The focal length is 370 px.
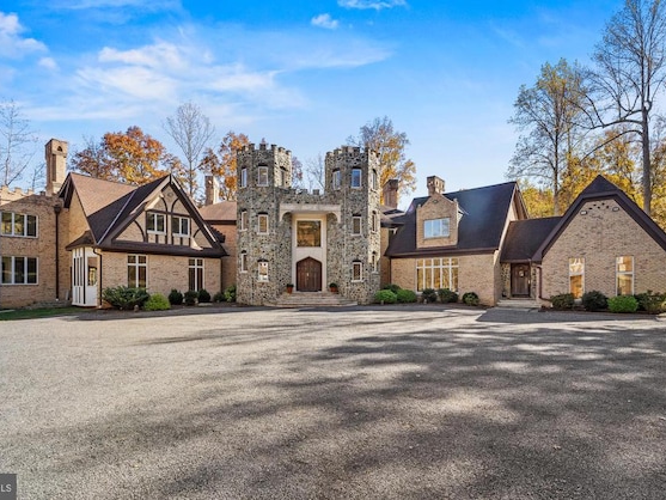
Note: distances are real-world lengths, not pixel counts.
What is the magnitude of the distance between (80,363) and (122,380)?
2.02 m

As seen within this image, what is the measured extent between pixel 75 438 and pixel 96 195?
70.6 ft

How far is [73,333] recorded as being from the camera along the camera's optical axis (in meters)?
11.3

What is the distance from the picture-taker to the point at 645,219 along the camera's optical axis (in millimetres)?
16939

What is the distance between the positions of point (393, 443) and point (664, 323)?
14066 millimetres

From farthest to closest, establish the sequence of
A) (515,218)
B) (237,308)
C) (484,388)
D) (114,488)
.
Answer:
(515,218), (237,308), (484,388), (114,488)

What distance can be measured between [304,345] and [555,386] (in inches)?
209

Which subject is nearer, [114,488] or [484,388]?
[114,488]

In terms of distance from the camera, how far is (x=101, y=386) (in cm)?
584

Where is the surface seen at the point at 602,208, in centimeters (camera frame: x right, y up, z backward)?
(1252, 192, -1791)

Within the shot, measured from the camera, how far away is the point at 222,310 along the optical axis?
18614 mm

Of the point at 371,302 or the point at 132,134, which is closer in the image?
the point at 371,302

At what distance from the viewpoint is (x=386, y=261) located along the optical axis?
86.7 feet

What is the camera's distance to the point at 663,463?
12.0 ft

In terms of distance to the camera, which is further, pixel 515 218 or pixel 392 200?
pixel 392 200

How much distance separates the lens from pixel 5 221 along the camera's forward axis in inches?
778

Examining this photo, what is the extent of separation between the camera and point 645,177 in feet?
68.8

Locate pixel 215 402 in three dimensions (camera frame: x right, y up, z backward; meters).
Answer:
(-1.64, -2.13, -5.14)

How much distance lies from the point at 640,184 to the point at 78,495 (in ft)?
109

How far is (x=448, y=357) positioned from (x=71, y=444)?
6.63 meters

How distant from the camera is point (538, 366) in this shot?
23.6 feet

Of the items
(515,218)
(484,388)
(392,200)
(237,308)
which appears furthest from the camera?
(392,200)

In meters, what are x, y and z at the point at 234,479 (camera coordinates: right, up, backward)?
(-0.86, -2.01, -3.24)
